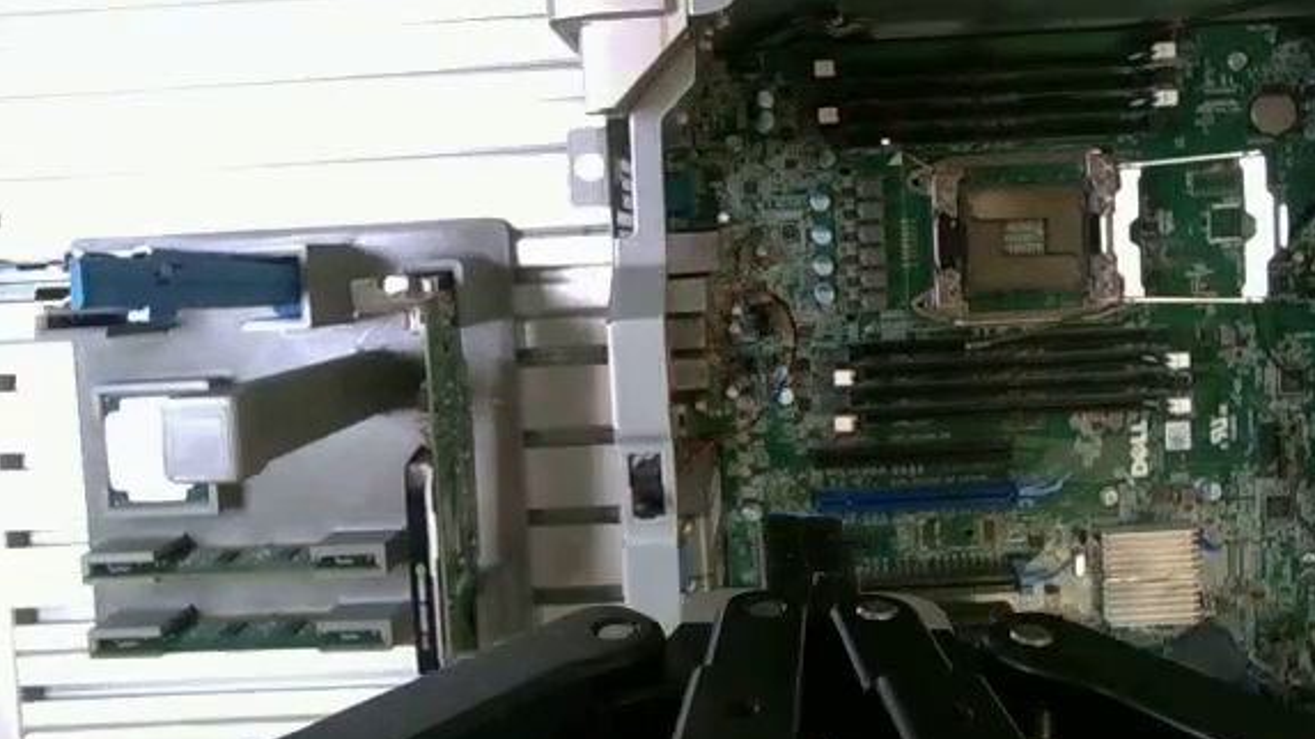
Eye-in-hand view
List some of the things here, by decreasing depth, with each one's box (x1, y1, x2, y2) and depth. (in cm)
- blue plastic connector: [812, 480, 1019, 514]; 41.2 cm
- green expansion card: [418, 280, 480, 656]; 37.2 cm
- blue plastic connector: [69, 248, 303, 324]; 30.7 cm

